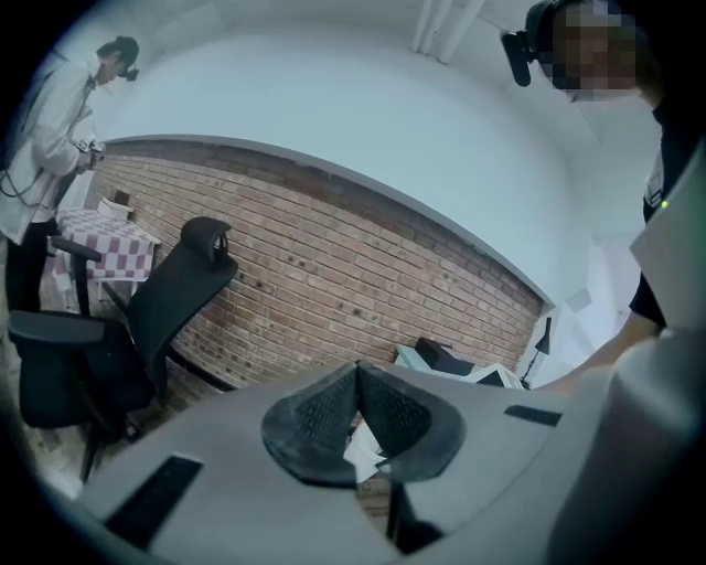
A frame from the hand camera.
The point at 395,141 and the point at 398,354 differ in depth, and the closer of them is the point at 395,141.
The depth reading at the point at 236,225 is 73.1 centimeters.
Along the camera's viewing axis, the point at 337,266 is 79.7 centimeters out.
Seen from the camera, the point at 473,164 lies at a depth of 67.8 centimeters.
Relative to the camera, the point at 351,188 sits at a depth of 77.1 centimeters.
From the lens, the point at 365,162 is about 64.0 centimeters away.
